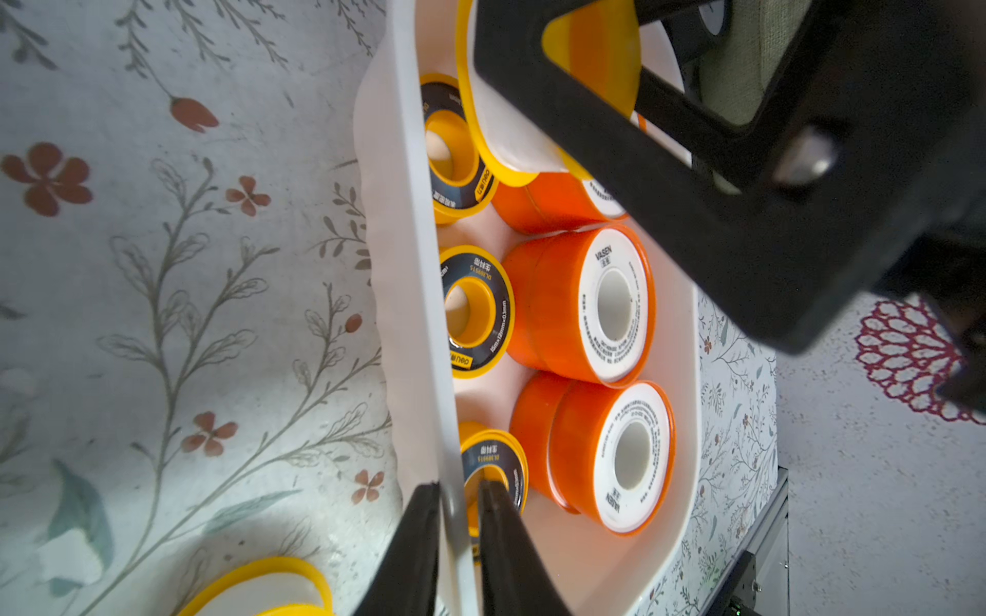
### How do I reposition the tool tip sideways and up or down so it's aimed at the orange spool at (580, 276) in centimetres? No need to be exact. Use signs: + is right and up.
[+5, +3]

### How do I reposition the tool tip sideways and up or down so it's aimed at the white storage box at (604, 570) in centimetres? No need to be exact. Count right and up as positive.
[+6, -9]

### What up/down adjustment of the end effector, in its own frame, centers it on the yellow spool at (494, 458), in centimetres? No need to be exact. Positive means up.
-4

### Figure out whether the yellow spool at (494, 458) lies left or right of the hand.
right

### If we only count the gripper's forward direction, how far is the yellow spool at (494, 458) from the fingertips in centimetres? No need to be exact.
4

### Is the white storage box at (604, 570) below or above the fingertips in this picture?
below

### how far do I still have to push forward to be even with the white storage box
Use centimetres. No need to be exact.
3

